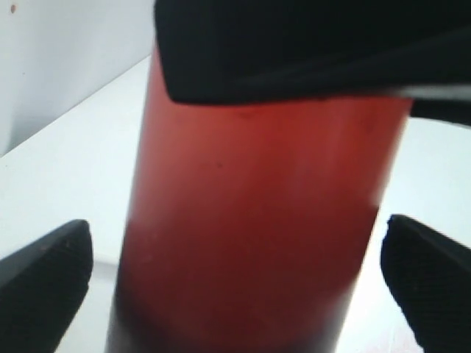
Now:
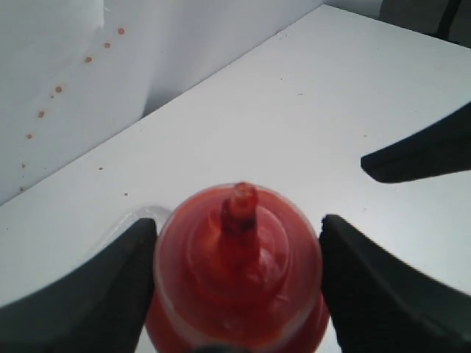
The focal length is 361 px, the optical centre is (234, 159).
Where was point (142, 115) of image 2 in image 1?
[7, 148]
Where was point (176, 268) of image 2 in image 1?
moved
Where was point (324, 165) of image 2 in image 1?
hidden
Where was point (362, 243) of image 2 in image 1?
on the gripper
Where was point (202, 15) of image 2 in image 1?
[66, 28]
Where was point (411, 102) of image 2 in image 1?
hidden
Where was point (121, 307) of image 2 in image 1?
on the gripper
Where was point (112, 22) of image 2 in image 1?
out of view
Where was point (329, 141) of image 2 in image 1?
hidden
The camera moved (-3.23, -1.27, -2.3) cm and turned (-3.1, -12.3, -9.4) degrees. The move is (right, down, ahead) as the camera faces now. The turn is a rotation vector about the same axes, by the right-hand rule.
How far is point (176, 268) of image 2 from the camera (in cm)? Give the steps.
Same point in image 1: it moved, so can't triangulate
Depth by eye ≈ 10.0 cm
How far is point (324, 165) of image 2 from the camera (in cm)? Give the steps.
Same point in image 1: hidden, so can't triangulate
Depth by eye ≈ 41.7 cm
